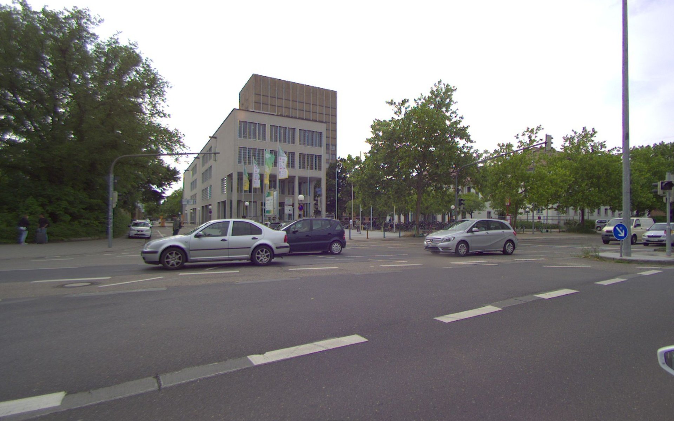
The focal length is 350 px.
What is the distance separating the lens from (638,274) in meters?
9.36

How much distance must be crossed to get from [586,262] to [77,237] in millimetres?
29337

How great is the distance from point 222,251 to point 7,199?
21.5 m

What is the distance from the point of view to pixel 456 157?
2846cm

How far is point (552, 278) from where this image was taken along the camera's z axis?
8.48 metres

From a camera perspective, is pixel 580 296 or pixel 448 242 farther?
pixel 448 242

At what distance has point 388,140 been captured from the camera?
27.7 metres

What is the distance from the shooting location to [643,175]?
46770mm

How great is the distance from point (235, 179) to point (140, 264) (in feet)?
158

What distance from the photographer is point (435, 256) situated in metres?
13.0

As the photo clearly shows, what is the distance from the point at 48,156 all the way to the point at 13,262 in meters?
17.7

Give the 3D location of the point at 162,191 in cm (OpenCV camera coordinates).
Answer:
(-4054, -485, 7917)

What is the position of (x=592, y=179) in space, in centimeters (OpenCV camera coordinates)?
(3034, -386, 4155)

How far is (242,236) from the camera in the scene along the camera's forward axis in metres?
10.5

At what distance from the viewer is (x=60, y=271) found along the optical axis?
30.4ft

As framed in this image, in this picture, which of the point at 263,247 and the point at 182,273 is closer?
the point at 182,273

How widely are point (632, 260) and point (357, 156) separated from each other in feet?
64.6

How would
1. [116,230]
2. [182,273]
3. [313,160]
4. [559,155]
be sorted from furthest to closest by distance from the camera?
[313,160] > [559,155] > [116,230] > [182,273]

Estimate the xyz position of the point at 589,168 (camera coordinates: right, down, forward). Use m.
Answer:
(28.49, -4.89, 39.45)

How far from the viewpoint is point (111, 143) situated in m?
24.7

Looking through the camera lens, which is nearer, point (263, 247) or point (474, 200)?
point (263, 247)

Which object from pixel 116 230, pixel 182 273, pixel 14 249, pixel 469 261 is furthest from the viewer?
pixel 116 230

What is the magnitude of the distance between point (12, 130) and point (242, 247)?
2087 centimetres
